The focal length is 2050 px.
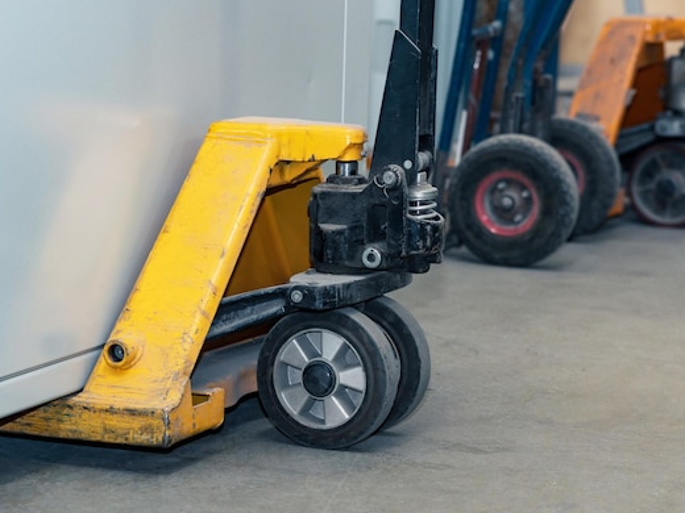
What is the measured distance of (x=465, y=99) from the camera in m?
10.2

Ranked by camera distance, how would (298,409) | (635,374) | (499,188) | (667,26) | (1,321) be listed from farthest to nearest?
1. (667,26)
2. (499,188)
3. (635,374)
4. (298,409)
5. (1,321)

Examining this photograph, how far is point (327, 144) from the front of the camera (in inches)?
200

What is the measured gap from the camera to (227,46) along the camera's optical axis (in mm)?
5378

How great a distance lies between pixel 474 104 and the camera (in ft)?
32.8

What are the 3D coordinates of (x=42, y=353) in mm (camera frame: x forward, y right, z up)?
(4494, -656, -212)

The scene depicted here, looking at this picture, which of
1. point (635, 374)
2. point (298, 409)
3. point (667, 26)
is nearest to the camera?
point (298, 409)

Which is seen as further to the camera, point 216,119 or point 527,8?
point 527,8

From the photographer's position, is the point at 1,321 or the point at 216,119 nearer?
the point at 1,321

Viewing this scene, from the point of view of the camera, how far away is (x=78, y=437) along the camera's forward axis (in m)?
4.63

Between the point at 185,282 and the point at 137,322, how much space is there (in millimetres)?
145

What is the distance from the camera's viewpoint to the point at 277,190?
5697 mm

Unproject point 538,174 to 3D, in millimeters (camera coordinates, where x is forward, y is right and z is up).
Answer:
(9064, 864, 364)

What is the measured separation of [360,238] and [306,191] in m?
0.92

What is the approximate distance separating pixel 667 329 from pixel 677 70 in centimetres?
396

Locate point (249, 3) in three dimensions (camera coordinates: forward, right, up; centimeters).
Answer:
(549, -25, 68)

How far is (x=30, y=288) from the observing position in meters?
4.38

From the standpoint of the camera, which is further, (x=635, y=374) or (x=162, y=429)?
(x=635, y=374)

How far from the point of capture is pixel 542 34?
980cm

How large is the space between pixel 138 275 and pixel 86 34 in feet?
2.36

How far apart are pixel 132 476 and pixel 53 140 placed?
32.8 inches

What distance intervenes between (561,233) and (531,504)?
462 centimetres

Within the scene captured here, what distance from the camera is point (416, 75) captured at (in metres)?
4.99
